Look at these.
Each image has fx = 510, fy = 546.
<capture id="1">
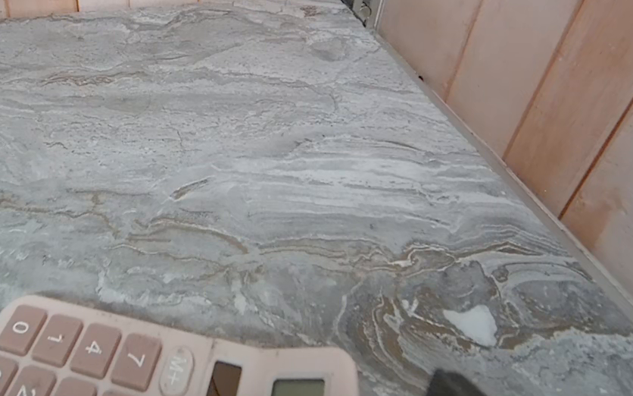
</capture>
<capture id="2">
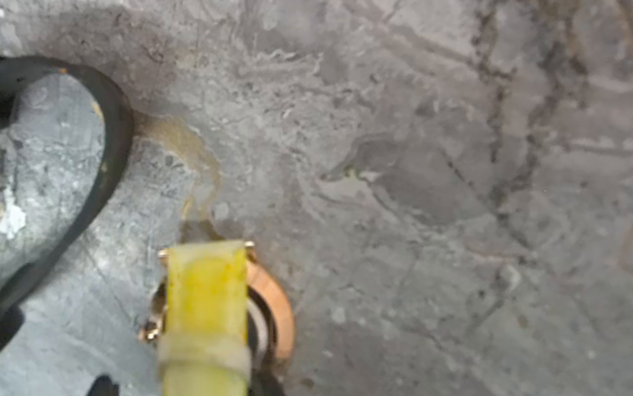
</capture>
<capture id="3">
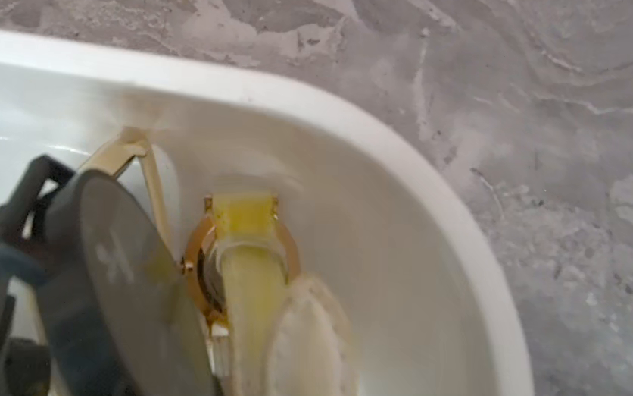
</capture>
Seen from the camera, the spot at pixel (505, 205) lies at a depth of 6.5 inches.
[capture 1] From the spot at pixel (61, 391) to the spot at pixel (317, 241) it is 5.5 inches.
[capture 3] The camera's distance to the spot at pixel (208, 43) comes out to 5.8 inches.
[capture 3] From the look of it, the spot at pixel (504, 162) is 6.4 inches from the camera.
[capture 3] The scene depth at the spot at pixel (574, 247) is 6.6 inches.
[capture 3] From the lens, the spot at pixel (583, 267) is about 6.6 inches away.
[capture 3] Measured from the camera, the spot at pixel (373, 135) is 3.5 inches away.
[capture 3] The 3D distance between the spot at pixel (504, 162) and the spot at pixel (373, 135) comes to 3.4 inches.
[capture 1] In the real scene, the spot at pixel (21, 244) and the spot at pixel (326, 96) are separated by 8.6 inches, point to point.
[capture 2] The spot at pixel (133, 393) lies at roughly 4.8 inches from the camera.
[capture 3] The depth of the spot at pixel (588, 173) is 6.6 inches.
